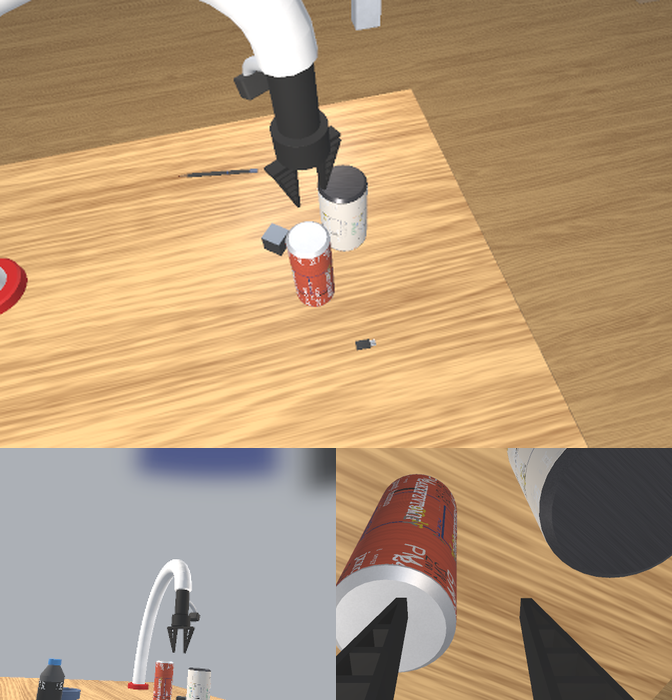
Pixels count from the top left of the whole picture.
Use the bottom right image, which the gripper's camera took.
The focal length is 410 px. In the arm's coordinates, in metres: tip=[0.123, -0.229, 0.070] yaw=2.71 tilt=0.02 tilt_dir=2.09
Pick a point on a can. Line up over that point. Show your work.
Can: pixel (403, 567)
Going straight down, the gripper lands at: (460, 470)
Offset right in the picture ≈ -0.023 m
Offset up in the picture ≈ -0.003 m
Picture right, in the arm's axes = (cos(yaw), sin(yaw)) = (cos(2.71), sin(2.71)) = (-0.908, 0.418)
Picture up, in the arm's axes = (-sin(yaw), cos(yaw)) = (-0.418, -0.908)
Move = offset right · picture right + offset up · picture up = -0.023 · (-0.908, 0.418) + (-0.003) · (-0.418, -0.908) = (0.022, -0.007) m
Goal = tip + move = (0.123, -0.229) + (0.022, -0.007) = (0.145, -0.236) m
Length of the move = √(0.022² + (-0.007)²) = 0.023 m
Lined up already (within 0.02 m)? 0.023 ≥ 0.02, so no
